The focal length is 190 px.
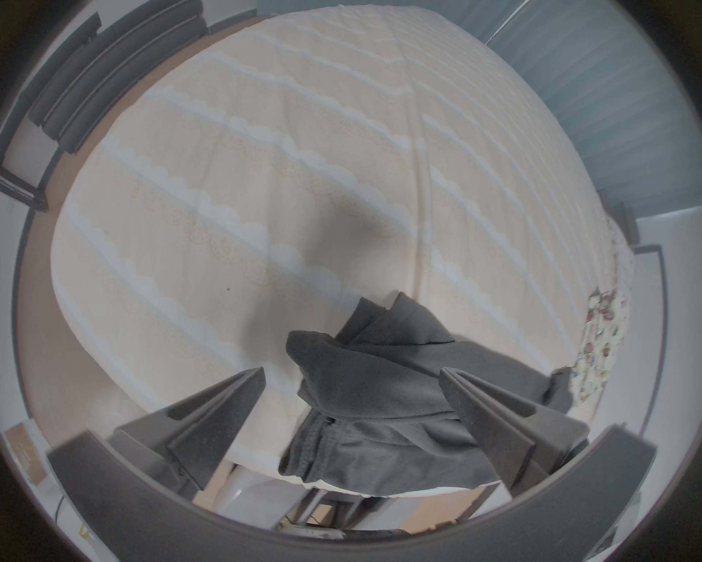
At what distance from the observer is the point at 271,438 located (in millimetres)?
113

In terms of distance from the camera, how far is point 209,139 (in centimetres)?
11.5

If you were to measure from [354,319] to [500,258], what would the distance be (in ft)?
0.589

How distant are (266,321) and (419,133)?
0.726 feet

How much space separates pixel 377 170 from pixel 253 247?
117 millimetres

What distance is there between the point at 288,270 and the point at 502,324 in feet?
0.742

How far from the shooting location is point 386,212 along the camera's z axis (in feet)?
0.477

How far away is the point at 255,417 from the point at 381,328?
0.375 ft

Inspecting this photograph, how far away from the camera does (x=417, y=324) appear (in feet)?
0.426

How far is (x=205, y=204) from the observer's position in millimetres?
113

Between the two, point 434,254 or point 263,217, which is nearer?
point 263,217

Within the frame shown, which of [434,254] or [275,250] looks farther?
[434,254]

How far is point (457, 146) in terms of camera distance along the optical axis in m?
0.172

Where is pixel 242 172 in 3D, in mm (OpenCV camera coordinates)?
(-82, -82, 121)

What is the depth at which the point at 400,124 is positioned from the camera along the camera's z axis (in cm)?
15.7

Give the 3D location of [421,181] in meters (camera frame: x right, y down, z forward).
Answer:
(0.065, -0.090, 0.154)

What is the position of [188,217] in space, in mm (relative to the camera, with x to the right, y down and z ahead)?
(-119, -47, 109)

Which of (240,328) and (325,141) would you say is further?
(325,141)

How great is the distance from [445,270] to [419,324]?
2.37 inches

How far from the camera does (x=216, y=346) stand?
110 mm

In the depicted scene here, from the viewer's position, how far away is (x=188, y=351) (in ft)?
0.340
